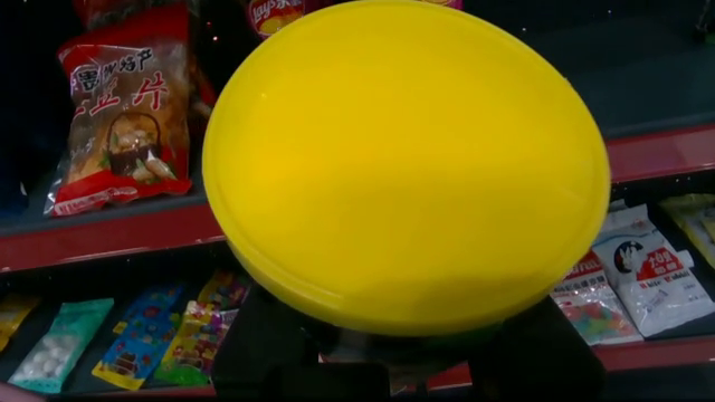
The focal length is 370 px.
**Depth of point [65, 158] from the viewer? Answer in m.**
Approx. 0.436 m.

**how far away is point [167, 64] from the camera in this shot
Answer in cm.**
Approx. 44.9 cm.

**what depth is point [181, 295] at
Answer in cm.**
Approx. 82.1 cm.

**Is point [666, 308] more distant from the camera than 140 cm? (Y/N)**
N.

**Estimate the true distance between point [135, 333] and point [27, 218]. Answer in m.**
Approx. 0.438 m.

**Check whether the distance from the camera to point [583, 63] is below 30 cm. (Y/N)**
N.

